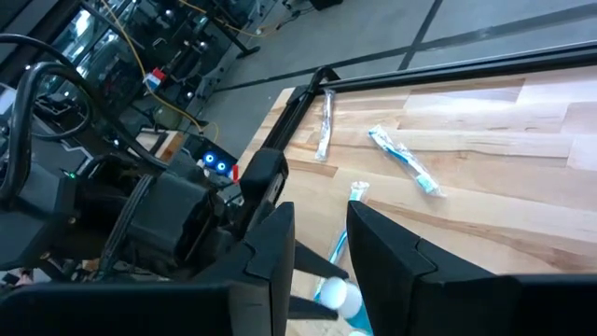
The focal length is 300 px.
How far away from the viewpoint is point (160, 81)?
3.625 m

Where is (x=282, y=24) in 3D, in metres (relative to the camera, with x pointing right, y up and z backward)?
(-0.212, 2.052, -4.409)

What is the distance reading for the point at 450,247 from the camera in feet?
1.156

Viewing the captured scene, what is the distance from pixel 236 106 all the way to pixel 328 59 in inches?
59.06

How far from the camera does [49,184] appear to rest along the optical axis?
179 mm

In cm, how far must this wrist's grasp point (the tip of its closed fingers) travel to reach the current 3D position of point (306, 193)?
47.9

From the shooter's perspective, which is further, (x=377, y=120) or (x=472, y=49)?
(x=472, y=49)

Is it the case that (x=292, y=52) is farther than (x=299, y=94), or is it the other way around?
(x=292, y=52)

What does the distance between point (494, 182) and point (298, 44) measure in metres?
3.484

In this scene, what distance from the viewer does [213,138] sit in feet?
12.536

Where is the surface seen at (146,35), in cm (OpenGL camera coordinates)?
(-187.0, 163.2, -376.3)

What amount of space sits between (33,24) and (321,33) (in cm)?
350.7

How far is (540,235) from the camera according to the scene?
11.79 inches

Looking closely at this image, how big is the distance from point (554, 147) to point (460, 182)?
0.336 feet

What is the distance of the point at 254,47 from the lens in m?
4.654

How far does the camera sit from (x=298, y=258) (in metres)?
0.217

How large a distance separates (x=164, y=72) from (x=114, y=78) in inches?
23.25

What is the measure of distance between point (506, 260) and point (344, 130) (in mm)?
365

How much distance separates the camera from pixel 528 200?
32.3 centimetres

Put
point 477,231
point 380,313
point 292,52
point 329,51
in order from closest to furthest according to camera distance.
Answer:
point 380,313
point 477,231
point 329,51
point 292,52

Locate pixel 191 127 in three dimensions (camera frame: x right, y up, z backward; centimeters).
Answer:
(-155.6, 56.9, -449.6)

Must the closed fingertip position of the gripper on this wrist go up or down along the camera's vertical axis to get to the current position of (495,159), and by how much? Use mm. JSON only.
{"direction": "up", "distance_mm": 27}

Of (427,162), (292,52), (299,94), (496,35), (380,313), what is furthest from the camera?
(292,52)

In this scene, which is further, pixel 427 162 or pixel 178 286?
pixel 427 162

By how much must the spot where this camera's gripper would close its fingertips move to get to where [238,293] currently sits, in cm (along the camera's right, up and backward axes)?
(-1.8, 0.3, 7.1)

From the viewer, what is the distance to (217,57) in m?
4.798

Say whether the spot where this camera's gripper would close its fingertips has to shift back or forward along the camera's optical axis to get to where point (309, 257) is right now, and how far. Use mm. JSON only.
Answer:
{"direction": "forward", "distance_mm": 108}
